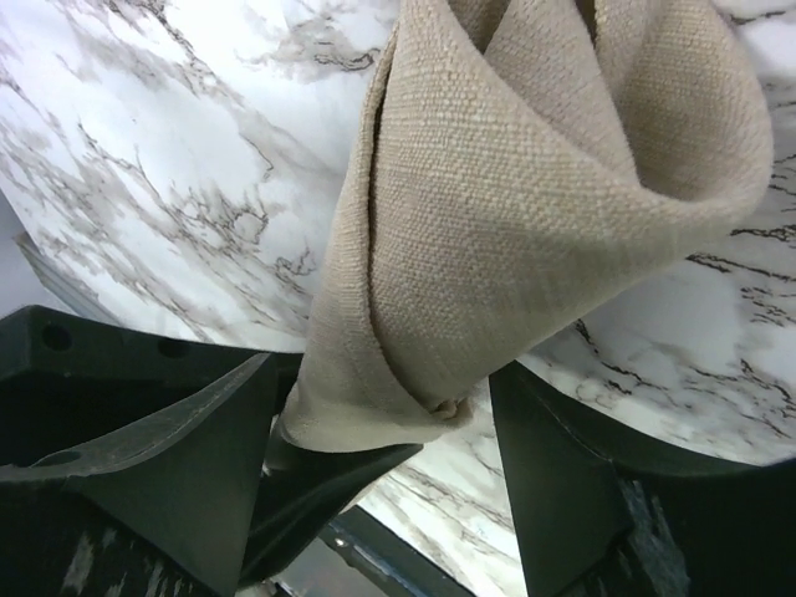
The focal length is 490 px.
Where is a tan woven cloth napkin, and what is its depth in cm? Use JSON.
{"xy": [537, 167], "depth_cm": 6.7}
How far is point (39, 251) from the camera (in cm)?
51.0
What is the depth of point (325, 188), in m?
0.168
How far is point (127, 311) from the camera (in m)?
0.426
